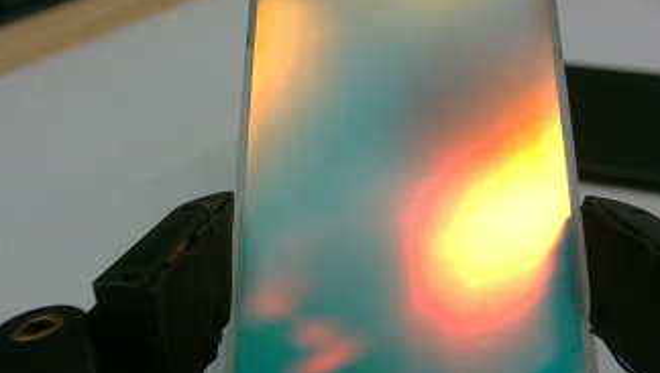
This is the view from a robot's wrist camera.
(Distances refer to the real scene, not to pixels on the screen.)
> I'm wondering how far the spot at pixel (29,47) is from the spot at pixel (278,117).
about 36.1 cm
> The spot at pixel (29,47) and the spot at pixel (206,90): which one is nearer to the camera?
the spot at pixel (206,90)
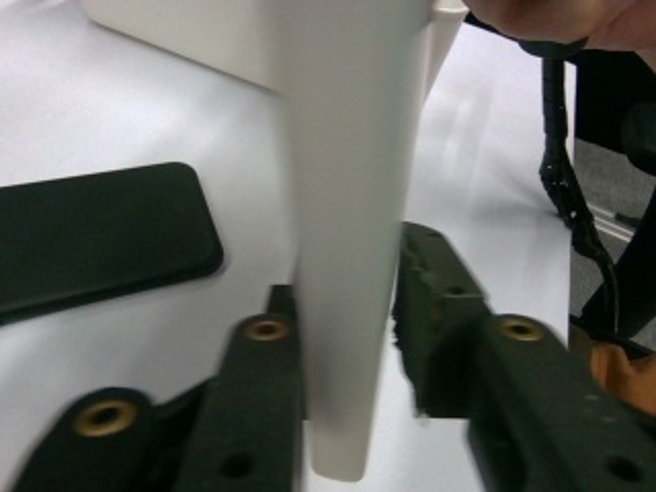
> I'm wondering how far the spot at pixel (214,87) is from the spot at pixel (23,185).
about 14.6 cm
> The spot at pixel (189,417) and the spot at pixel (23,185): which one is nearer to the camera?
the spot at pixel (189,417)
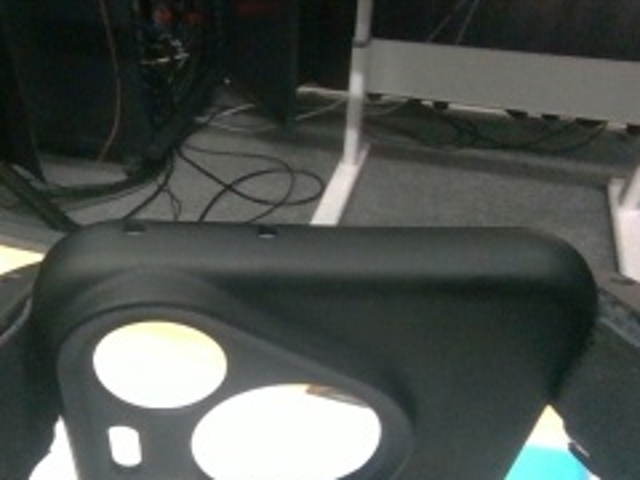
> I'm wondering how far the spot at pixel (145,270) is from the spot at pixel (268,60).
about 174.9 cm
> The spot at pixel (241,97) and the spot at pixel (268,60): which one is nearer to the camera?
the spot at pixel (268,60)
